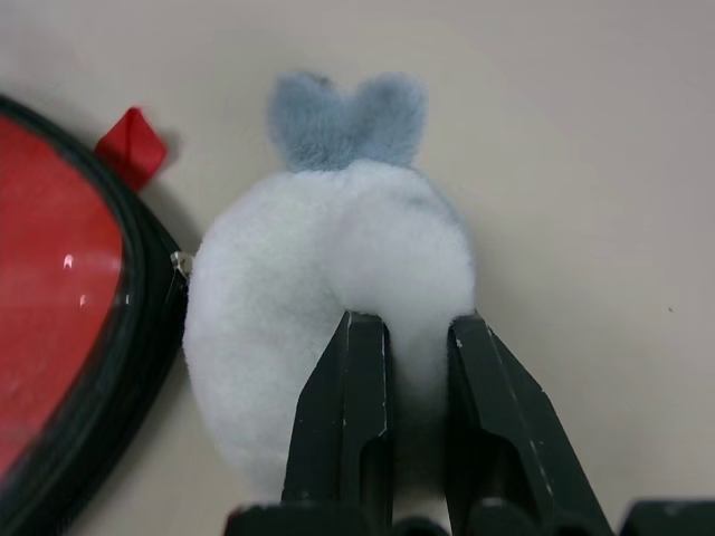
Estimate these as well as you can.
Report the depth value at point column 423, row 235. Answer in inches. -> 3.2 in
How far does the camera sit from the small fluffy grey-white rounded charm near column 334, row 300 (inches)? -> 3.6 in
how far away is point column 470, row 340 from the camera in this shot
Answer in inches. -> 2.8 in
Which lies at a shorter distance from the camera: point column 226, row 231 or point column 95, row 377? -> Point column 226, row 231
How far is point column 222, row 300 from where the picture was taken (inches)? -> 3.8 in
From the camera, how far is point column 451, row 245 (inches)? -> 3.3 in
